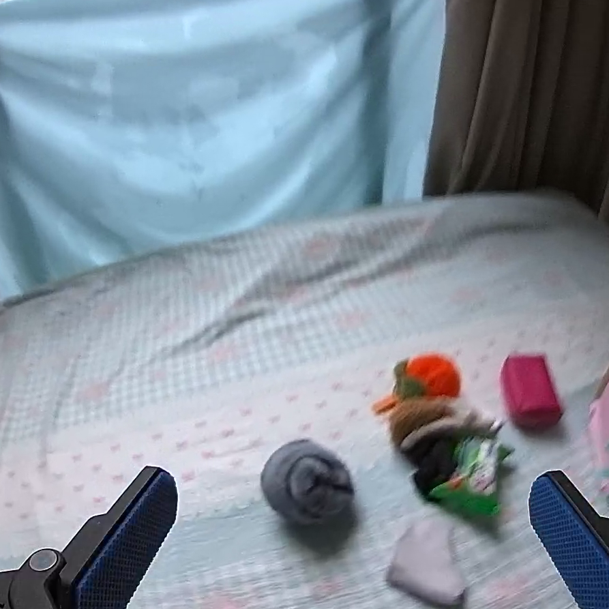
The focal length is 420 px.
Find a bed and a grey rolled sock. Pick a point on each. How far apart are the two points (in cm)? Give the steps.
Bed: pixel (81, 379), depth ≈ 54.1 cm
Grey rolled sock: pixel (306, 492), depth ≈ 38.1 cm
Gap across the image ≈ 38.0 cm
Depth gap = 54.1 - 38.1 = 16.0 cm
Distance = √(gap across the image² + depth gap²) = √(38.0² + 16.0²) = 41.2 cm
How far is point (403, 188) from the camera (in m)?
1.102
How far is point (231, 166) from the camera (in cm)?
90.9
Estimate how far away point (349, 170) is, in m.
1.023
